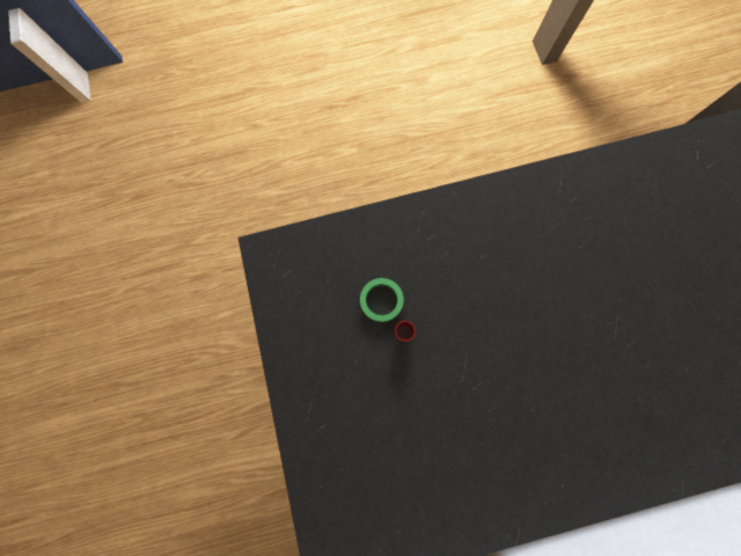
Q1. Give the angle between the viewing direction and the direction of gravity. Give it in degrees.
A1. 11

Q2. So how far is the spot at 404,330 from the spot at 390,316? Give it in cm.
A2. 5

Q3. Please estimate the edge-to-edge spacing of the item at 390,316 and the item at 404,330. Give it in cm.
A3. 2

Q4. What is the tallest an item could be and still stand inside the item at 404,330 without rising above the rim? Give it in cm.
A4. 6

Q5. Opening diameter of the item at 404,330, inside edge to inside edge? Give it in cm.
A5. 4

